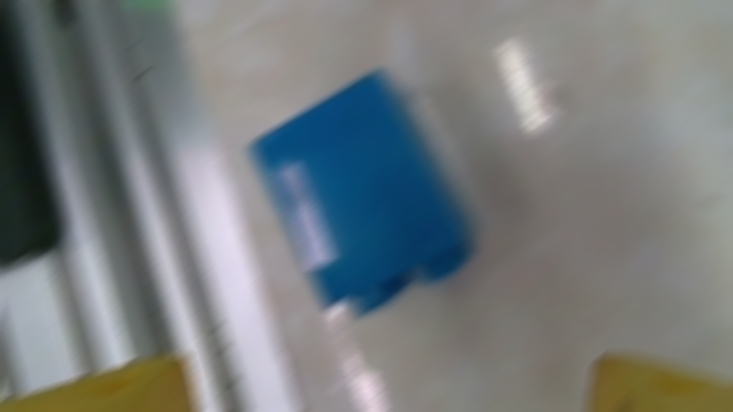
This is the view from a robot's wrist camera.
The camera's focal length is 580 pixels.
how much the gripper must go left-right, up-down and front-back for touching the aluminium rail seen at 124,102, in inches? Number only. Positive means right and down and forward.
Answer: [-3.1, -0.6, 3.7]
